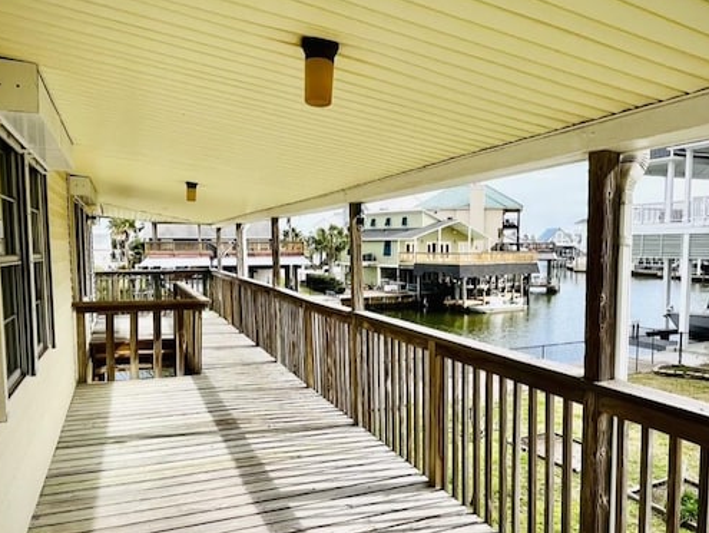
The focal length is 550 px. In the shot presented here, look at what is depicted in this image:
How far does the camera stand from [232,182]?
215 inches

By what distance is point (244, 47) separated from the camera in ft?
6.51

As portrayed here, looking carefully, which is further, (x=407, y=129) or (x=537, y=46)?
(x=407, y=129)

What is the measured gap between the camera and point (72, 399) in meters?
5.35

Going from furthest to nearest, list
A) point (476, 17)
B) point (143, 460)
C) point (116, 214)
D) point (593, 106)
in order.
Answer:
point (116, 214)
point (143, 460)
point (593, 106)
point (476, 17)

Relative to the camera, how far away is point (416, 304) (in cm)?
3277

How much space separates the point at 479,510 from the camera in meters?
2.98

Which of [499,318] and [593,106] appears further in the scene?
[499,318]

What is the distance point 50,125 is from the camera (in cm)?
281

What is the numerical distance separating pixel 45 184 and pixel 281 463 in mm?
2637

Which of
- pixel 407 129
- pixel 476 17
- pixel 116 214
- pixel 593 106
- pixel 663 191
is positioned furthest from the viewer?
pixel 663 191

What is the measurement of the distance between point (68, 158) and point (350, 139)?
5.99 ft

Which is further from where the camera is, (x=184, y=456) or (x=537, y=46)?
(x=184, y=456)

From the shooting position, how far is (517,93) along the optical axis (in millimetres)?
2124

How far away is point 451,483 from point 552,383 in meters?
1.20

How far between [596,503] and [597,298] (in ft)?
2.79

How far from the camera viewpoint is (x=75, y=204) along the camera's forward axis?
675 cm

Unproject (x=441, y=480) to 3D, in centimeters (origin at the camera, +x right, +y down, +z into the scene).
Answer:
(54, 133, 329)

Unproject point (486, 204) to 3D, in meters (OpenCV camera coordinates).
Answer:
(9.35, -4.37, 38.31)

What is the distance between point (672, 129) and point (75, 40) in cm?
221

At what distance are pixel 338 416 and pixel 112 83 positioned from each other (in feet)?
10.5

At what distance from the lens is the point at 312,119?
2.89m

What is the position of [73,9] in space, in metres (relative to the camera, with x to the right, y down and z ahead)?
(-0.88, -0.80, 1.83)
